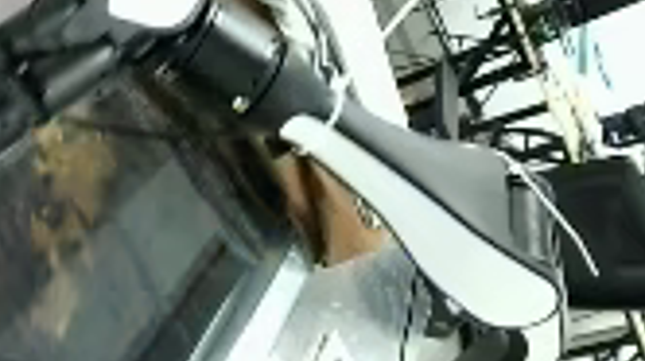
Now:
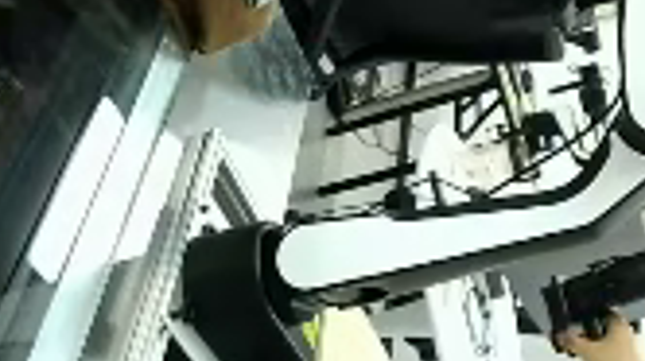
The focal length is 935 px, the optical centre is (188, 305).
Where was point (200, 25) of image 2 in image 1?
[322, 240]
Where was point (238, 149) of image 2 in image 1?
[354, 352]
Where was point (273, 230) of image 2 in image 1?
out of view
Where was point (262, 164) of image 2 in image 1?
out of view
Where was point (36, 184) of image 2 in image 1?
[170, 356]
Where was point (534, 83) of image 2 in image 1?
out of view
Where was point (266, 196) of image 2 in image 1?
out of view
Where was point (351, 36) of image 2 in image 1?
hidden
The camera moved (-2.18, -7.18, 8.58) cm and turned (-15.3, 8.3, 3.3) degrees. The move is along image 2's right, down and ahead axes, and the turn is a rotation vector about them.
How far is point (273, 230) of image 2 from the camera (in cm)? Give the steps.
In image 1: out of view, so can't triangulate
Depth by eye: about 76.6 cm
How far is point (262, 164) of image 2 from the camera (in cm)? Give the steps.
In image 1: out of view, so can't triangulate
Depth by eye: about 103.0 cm
